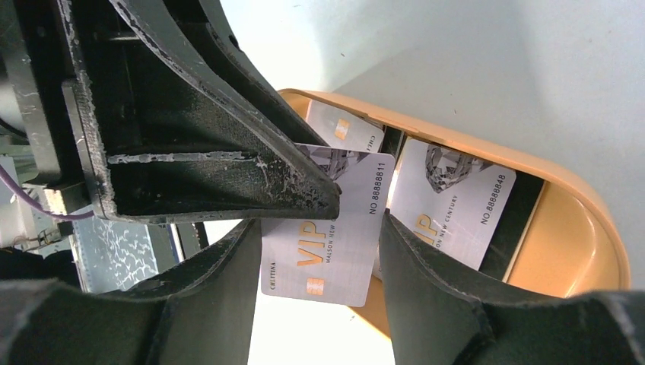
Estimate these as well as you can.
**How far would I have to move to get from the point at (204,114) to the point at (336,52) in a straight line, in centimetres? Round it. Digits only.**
12

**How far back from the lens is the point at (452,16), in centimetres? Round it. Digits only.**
16

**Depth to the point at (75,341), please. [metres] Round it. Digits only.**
0.04

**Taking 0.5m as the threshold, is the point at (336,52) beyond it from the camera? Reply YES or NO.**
NO

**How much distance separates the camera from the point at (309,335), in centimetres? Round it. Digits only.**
26

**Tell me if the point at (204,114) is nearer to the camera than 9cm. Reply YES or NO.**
NO

